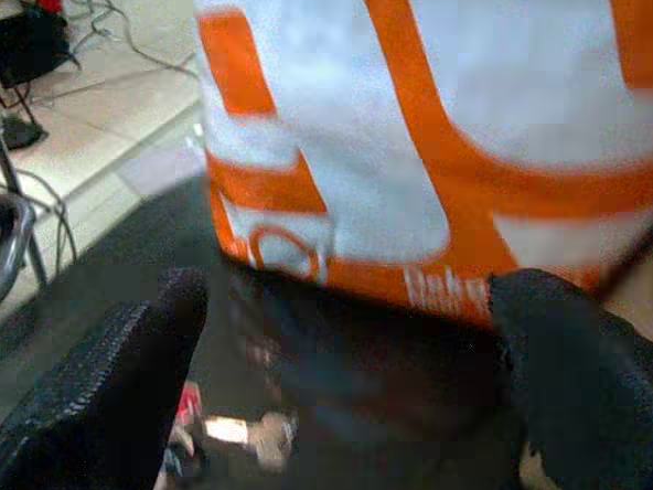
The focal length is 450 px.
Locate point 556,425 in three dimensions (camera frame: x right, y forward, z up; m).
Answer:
(0.041, 0.079, -0.032)

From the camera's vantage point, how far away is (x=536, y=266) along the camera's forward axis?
0.227 m

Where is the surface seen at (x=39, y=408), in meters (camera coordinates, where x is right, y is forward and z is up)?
(-0.038, 0.057, -0.021)

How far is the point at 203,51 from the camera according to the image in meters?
0.251

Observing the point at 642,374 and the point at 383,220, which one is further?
the point at 383,220

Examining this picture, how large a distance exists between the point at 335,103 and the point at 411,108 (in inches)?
1.47

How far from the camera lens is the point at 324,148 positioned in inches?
9.03

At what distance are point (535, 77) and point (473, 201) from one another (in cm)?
6.3

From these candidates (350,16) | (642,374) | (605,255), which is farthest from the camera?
(605,255)

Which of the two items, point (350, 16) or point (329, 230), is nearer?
point (350, 16)

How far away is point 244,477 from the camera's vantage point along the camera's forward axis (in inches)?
9.07

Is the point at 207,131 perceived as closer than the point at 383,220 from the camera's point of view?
No

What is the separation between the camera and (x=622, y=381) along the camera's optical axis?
6.5 cm

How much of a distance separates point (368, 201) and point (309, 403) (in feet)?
0.404

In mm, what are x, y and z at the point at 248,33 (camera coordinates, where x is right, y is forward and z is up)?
(-39, 218, 105)

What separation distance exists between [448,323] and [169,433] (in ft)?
0.827

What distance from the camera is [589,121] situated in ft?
0.562

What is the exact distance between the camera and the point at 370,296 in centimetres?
29.0

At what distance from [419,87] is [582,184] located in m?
0.081

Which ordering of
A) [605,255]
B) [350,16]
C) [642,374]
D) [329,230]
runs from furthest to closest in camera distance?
1. [329,230]
2. [605,255]
3. [350,16]
4. [642,374]

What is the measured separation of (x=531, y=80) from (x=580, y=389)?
0.133 metres

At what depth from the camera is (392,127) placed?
205mm

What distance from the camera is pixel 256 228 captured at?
300 mm
